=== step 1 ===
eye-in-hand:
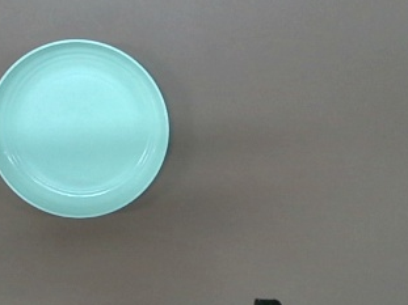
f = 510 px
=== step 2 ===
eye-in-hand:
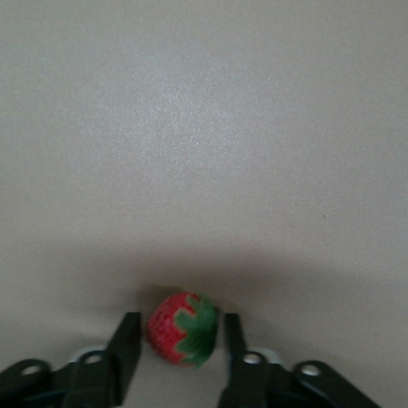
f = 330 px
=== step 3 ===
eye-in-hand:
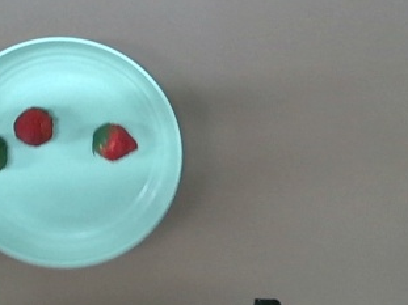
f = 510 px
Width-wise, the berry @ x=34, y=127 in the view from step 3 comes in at 1.2 inches.
